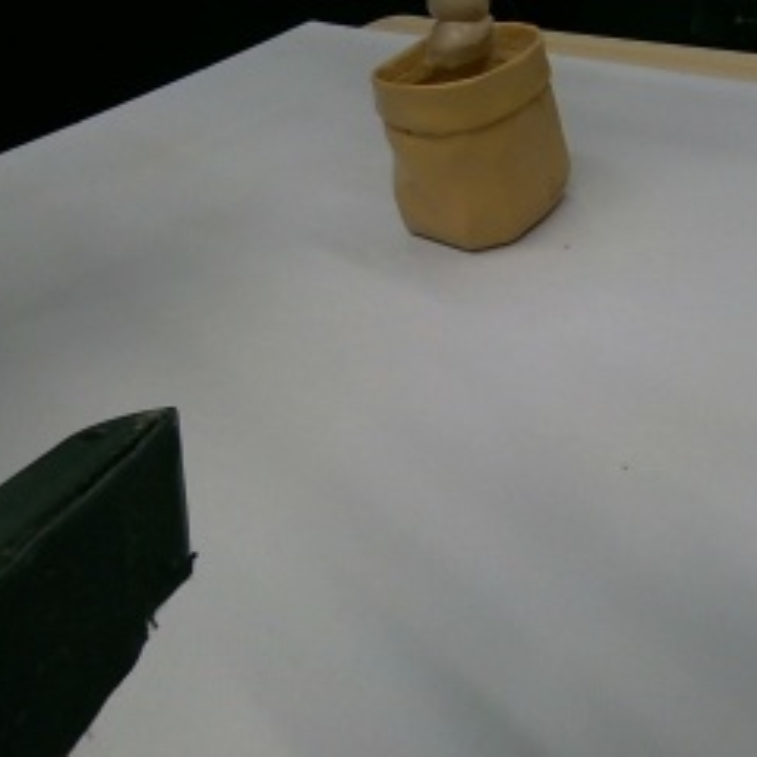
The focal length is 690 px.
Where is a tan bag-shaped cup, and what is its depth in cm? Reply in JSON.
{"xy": [477, 140], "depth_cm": 27.5}
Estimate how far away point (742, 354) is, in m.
0.237
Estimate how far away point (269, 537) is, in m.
0.215
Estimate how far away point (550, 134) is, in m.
0.301
